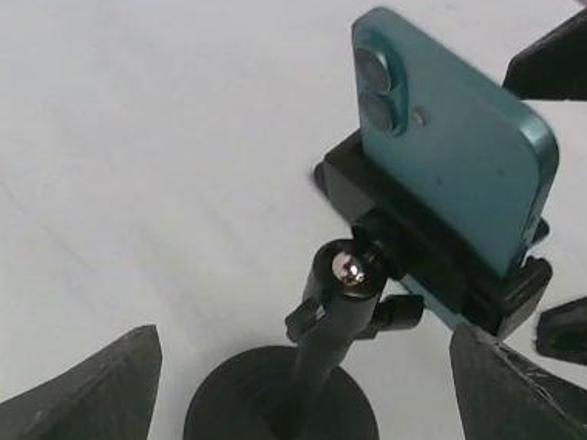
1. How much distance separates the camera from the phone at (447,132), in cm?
16.2 centimeters
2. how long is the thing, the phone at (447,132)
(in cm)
6.8 centimeters
